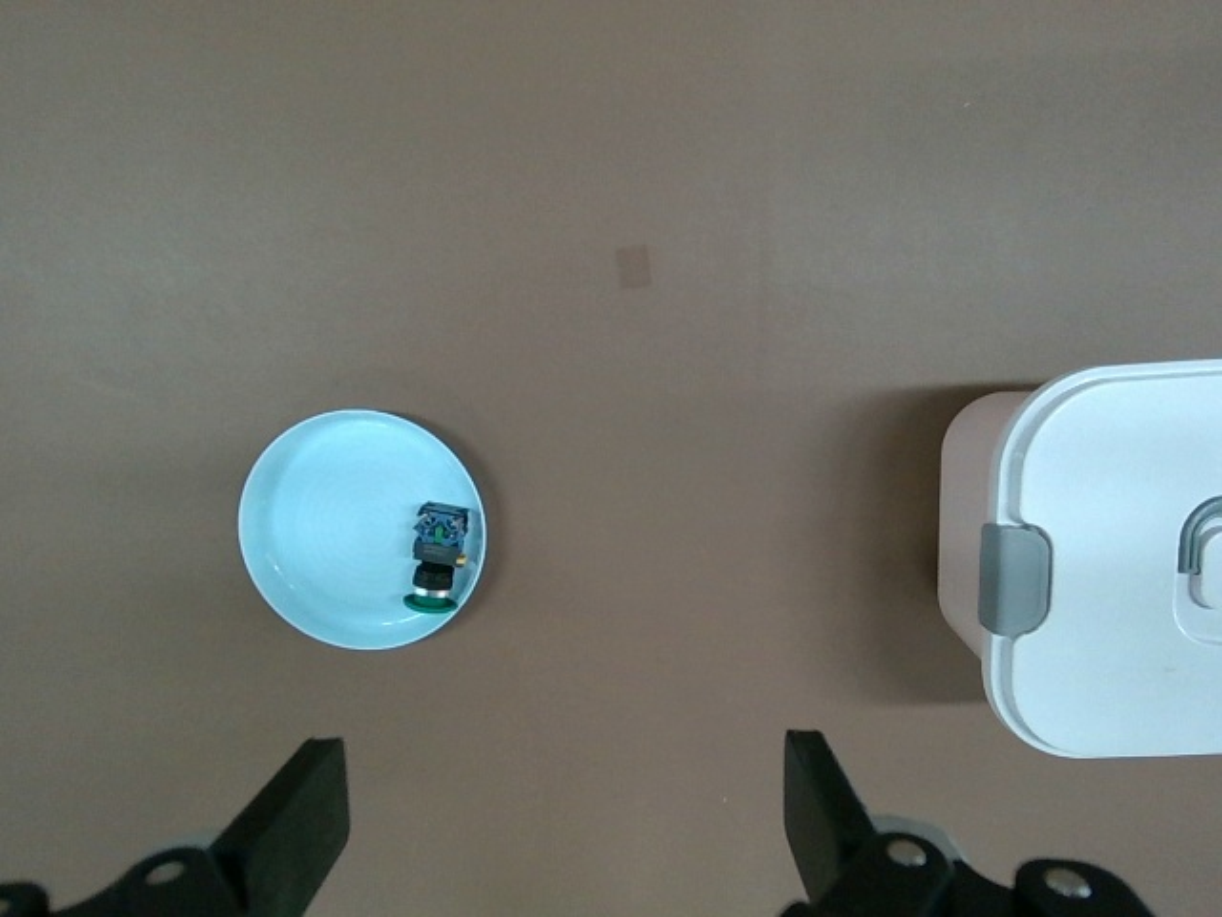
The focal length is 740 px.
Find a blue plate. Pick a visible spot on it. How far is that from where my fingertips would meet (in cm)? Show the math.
Where the fingertips would meet: pixel (570, 746), depth: about 16.4 cm
Blue plate: pixel (316, 537), depth: about 57.0 cm
Ahead = object depth - fingertip depth = 57.0 - 16.4 = 40.6 cm
Right of the fingertips: about -22.2 cm
Down from the fingertips: about -0.7 cm
Straight-line distance = sqrt(ahead^2 + right^2 + down^2) = sqrt(40.6^2 + (-22.2)^2 + (-0.7)^2) = 46.3 cm
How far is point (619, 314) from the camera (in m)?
0.55
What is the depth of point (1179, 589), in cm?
41.9
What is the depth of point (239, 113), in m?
0.52
